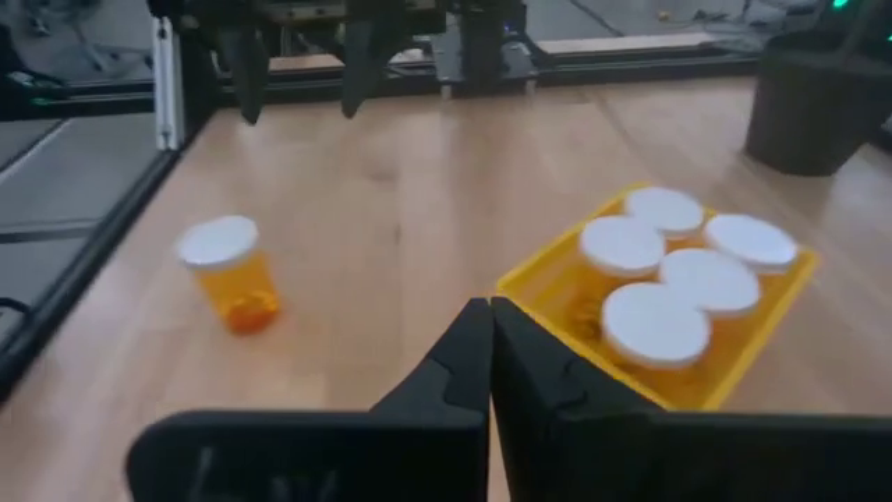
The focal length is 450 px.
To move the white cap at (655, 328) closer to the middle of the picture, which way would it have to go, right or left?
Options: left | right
left
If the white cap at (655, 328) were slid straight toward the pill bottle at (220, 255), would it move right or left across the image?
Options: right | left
left
